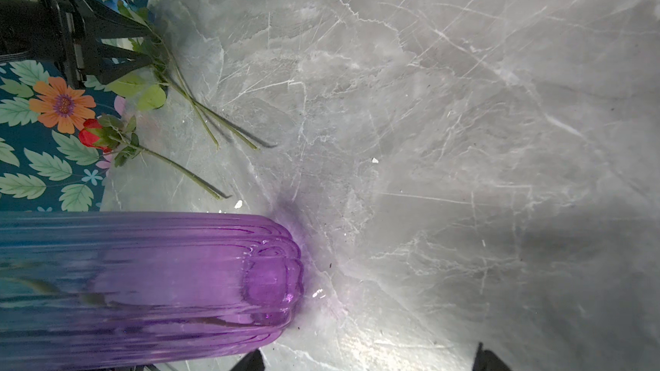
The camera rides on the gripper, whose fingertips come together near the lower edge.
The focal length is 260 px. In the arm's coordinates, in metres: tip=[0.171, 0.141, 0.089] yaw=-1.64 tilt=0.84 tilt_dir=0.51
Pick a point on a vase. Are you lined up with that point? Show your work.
Vase: pixel (178, 307)
Spot straight below the gripper: (431, 329)
Offset right in the image ≈ -0.133 m
Offset up in the image ≈ 0.013 m
Image right, in the arm's axes = (cos(yaw), sin(yaw)) = (cos(-1.64), sin(-1.64)) = (-0.069, -0.998)
Image up, in the arm's axes = (-sin(yaw), cos(yaw)) = (0.998, -0.069)
Move = offset right × image right + offset up × image up = -0.133 × (-0.069, -0.998) + 0.013 × (0.998, -0.069) = (0.022, 0.132) m
Goal = tip + move = (0.171, 0.141) + (0.022, 0.132) = (0.193, 0.273) m
Distance to move = √(0.022² + 0.132²) = 0.134 m
Lined up (within 0.02 m)? 0.134 ≥ 0.02, so no
